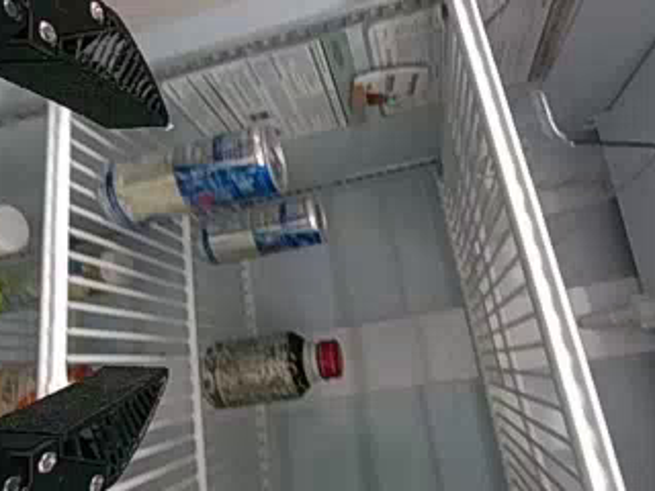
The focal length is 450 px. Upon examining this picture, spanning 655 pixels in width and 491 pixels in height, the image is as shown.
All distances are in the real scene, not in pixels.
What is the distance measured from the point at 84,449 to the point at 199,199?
221 mm

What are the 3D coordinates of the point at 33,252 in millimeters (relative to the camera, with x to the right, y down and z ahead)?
(-340, 8, 512)

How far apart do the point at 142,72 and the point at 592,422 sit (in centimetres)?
23.4

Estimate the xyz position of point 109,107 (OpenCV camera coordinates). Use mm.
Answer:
(-76, -48, 154)

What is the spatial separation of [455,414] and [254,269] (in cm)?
31.7

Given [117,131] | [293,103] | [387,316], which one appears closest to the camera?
[117,131]

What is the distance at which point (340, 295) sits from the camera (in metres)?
0.59

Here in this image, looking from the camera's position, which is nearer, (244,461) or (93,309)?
(93,309)

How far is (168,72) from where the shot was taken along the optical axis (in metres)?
0.36

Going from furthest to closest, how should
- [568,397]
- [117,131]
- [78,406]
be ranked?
[117,131], [568,397], [78,406]

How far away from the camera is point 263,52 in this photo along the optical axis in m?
0.35

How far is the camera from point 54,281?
0.899 ft

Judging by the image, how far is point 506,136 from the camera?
239 mm

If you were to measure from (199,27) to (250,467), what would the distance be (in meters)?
0.46

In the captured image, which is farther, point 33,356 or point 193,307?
point 33,356

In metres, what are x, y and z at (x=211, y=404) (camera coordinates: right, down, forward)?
(-0.110, 0.150, 0.421)

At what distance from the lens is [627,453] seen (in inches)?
18.54

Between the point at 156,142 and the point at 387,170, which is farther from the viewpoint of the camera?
the point at 387,170

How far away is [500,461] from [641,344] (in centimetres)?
20.3

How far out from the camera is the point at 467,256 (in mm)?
496

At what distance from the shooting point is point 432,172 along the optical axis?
58.4cm

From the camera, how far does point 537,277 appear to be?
0.22m

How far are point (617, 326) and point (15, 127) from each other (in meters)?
0.63
